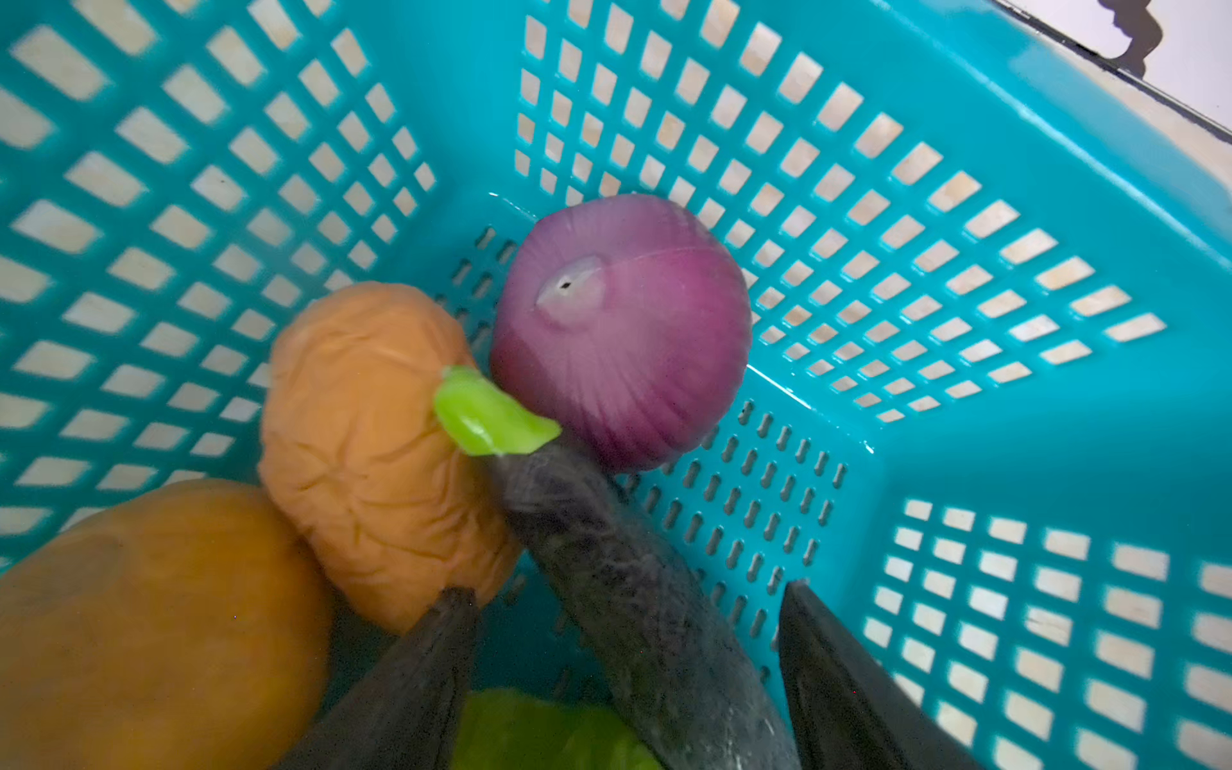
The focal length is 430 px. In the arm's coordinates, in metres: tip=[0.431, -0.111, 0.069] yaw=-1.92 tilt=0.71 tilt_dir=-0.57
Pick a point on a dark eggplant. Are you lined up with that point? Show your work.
Dark eggplant: at (601, 527)
Where the gripper would land, going straight down: (618, 615)
Error right in the image ≈ -0.006 m
Error up in the image ≈ 0.019 m
Image right, in the arm's axes = (cos(yaw), sin(yaw)) = (cos(-1.92), sin(-1.92)) = (-0.342, -0.940)
Image up, in the arm's axes = (-sin(yaw), cos(yaw)) = (0.940, -0.342)
Move = error right * image right + error up * image up = -0.006 * (-0.342, -0.940) + 0.019 * (0.940, -0.342) = (0.020, -0.001) m
Target = tip + move = (0.431, -0.111) + (0.020, -0.001) = (0.451, -0.112) m
Length of the move = sqrt(0.020^2 + (-0.001)^2) = 0.02002 m
Lined up (within 0.02 m)? 0.02002 >= 0.02, so no
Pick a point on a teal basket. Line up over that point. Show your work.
Teal basket: at (999, 133)
Where the gripper would land, going straight down: (618, 615)
Error right in the image ≈ 0.069 m
Error up in the image ≈ 0.090 m
Image right, in the arm's axes = (cos(yaw), sin(yaw)) = (cos(-1.92), sin(-1.92)) = (-0.342, -0.940)
Image up, in the arm's axes = (-sin(yaw), cos(yaw)) = (0.940, -0.342)
Move = error right * image right + error up * image up = 0.069 * (-0.342, -0.940) + 0.090 * (0.940, -0.342) = (0.061, -0.096) m
Target = tip + move = (0.431, -0.111) + (0.061, -0.096) = (0.492, -0.207) m
Length of the move = sqrt(0.061^2 + (-0.096)^2) = 0.114 m
Already lined up (within 0.02 m)? 0.114 >= 0.02, so no
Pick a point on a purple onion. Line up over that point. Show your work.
Purple onion: at (620, 335)
Where the gripper would land, going straight down: (618, 615)
Error right in the image ≈ -0.002 m
Error up in the image ≈ 0.057 m
Image right, in the arm's axes = (cos(yaw), sin(yaw)) = (cos(-1.92), sin(-1.92)) = (-0.342, -0.940)
Image up, in the arm's axes = (-sin(yaw), cos(yaw)) = (0.940, -0.342)
Move = error right * image right + error up * image up = -0.002 * (-0.342, -0.940) + 0.057 * (0.940, -0.342) = (0.054, -0.018) m
Target = tip + move = (0.431, -0.111) + (0.054, -0.018) = (0.485, -0.129) m
Length of the move = sqrt(0.054^2 + (-0.018)^2) = 0.057 m
Already lined up (within 0.02 m)? 0.057 >= 0.02, so no
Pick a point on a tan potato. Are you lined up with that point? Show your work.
Tan potato: at (152, 620)
Where the gripper would land, going straight down: (618, 615)
Error right in the image ≈ -0.084 m
Error up in the image ≈ 0.006 m
Image right, in the arm's axes = (cos(yaw), sin(yaw)) = (cos(-1.92), sin(-1.92)) = (-0.342, -0.940)
Image up, in the arm's axes = (-sin(yaw), cos(yaw)) = (0.940, -0.342)
Move = error right * image right + error up * image up = -0.084 * (-0.342, -0.940) + 0.006 * (0.940, -0.342) = (0.034, 0.077) m
Target = tip + move = (0.431, -0.111) + (0.034, 0.077) = (0.465, -0.034) m
Length of the move = sqrt(0.034^2 + 0.077^2) = 0.084 m
Lined up (within 0.02 m)? 0.084 >= 0.02, so no
